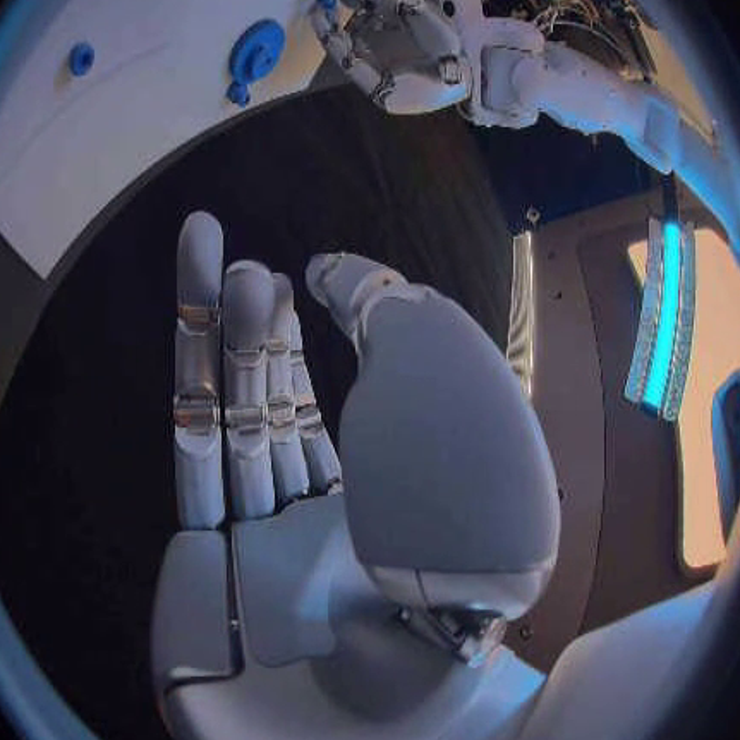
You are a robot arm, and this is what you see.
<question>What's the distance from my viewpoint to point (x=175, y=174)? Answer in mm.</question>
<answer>143 millimetres.</answer>
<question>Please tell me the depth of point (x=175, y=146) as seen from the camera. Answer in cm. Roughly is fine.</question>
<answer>13 centimetres.</answer>
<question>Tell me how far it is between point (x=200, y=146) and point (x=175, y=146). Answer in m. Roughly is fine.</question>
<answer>0.03 metres.</answer>
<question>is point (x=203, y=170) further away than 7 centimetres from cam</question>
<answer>Yes.</answer>
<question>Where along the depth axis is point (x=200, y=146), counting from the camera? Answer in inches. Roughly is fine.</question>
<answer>6 inches.</answer>
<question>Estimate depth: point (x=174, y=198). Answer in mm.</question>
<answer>147 millimetres.</answer>
